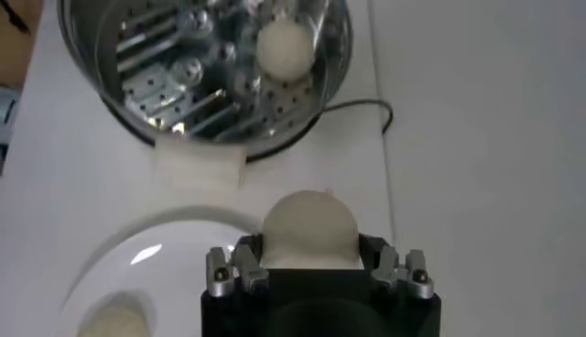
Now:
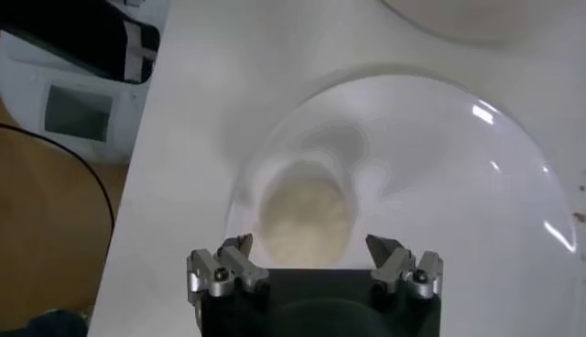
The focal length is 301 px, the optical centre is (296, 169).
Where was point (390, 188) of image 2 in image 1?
[176, 300]
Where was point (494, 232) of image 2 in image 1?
hidden
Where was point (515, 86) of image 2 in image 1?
[258, 213]
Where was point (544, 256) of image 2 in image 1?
hidden
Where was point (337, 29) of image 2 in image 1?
[132, 196]
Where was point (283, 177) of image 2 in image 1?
[94, 311]
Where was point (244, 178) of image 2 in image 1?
[61, 320]
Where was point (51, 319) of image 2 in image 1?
out of view
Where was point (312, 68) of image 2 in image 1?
[115, 226]
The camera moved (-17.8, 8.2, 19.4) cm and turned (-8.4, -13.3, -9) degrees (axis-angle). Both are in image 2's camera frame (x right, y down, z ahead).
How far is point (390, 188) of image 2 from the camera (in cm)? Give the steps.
Match in image 1: (176, 300)
Lens distortion: small
With the camera's turn undone = (176, 300) rotated by (8.4, 13.3, 9) degrees = (241, 231)
Parallax in x = 241 - 390 = -149 px
Pixels from centre = 241 - 296 = -55 px
Depth = (focal length * move right - pixels from centre * move ahead) / parallax = (301 * (-17.8) - (-55) * 19.4) / (-149) = (-5357.8 - (-1067)) / (-149) = -4290.8 / (-149) = 28.8 cm
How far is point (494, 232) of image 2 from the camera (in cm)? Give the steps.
Match in image 1: hidden, so can't triangulate
Estimated depth ≈ 28.4 cm
